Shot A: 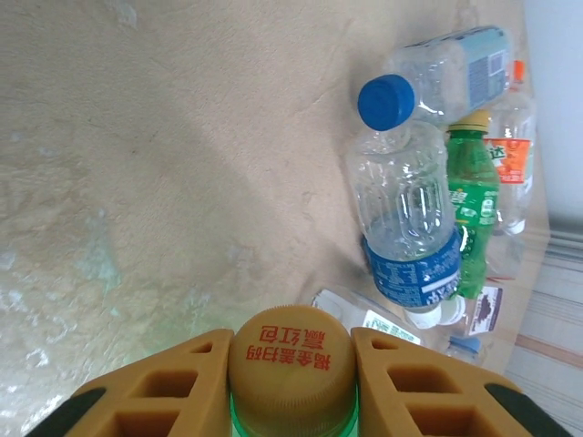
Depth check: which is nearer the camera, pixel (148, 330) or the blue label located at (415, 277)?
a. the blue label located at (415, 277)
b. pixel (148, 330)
b
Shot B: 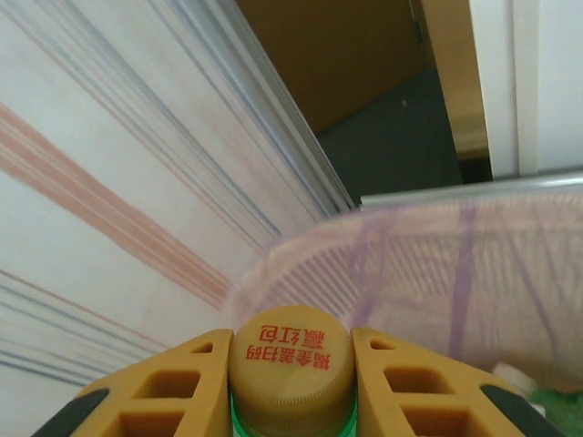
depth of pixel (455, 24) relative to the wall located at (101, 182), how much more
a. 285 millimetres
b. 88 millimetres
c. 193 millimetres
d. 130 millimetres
d
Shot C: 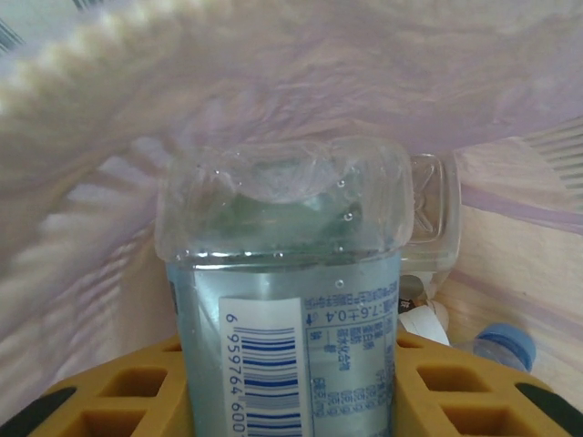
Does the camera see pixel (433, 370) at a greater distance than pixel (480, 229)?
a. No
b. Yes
a
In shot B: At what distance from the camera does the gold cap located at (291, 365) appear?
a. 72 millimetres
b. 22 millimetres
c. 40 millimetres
a
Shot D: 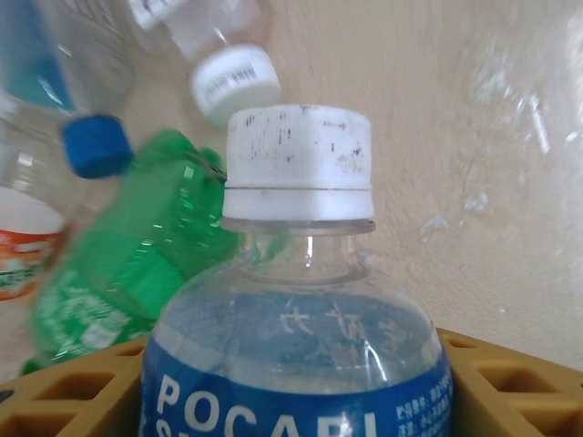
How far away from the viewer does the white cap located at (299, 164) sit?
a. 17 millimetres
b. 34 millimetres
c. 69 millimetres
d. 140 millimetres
c
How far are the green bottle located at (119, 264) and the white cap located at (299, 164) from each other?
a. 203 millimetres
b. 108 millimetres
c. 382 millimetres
b
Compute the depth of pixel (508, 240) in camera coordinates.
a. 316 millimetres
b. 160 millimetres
b
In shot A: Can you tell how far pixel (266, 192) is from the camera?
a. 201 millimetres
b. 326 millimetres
a
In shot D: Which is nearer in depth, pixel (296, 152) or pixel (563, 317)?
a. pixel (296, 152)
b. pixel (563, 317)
a
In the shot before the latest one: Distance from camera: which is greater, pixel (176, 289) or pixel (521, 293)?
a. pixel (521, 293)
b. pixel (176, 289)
a
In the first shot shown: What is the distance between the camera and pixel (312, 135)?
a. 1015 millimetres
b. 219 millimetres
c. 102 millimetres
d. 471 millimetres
b
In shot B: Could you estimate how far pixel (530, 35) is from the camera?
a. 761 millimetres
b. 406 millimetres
b
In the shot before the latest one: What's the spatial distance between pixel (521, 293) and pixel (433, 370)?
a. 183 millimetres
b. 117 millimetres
a
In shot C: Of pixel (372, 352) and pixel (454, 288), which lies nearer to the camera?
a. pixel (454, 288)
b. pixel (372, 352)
b
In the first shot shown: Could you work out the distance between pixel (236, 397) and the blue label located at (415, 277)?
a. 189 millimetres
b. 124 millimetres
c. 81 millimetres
a
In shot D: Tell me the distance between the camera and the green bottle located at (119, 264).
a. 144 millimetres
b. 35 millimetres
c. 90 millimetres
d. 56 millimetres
a
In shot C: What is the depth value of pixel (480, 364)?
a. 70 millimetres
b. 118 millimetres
a
